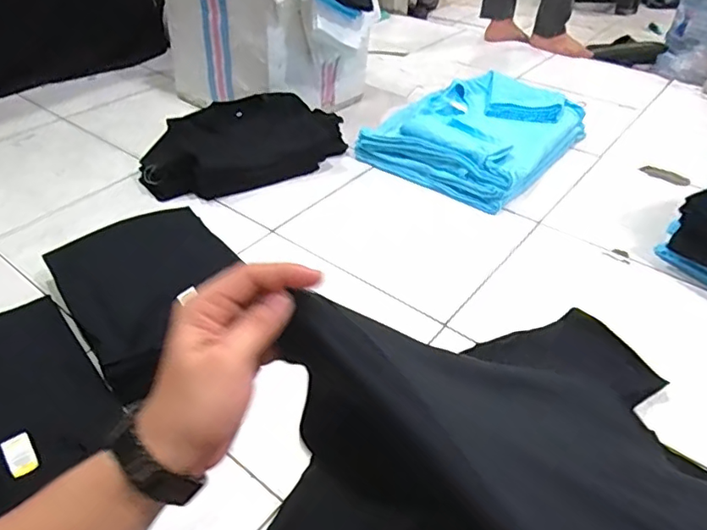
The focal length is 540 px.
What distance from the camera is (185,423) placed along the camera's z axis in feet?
0.924

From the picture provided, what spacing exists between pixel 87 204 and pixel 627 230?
119.0 centimetres

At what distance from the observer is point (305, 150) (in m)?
1.378

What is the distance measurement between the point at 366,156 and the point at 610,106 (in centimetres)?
97.9

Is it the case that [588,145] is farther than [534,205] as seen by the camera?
Yes

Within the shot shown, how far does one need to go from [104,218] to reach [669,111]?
1.760 meters

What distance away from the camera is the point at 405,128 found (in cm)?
133.1

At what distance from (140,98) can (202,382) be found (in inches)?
70.72

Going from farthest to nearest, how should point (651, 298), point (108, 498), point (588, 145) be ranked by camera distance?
1. point (588, 145)
2. point (651, 298)
3. point (108, 498)

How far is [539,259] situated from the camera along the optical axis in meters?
1.121

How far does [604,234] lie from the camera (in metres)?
1.225

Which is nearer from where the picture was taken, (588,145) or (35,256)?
(35,256)

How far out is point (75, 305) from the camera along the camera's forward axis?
3.049 ft

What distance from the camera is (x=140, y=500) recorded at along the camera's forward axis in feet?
0.949

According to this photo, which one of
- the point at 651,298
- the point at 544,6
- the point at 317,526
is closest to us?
the point at 317,526

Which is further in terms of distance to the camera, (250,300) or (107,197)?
(107,197)

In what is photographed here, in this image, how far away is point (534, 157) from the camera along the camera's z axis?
52.77 inches

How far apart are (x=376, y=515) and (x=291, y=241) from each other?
669 mm

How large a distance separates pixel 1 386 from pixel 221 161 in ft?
2.347

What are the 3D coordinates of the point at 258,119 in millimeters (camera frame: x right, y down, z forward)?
(-240, -365, 1350)

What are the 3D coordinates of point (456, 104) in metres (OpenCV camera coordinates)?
(0.285, -0.448, 1.546)

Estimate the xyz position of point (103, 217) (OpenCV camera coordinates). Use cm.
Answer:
(-54.7, -10.5, 114.9)

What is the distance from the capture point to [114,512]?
0.929 feet
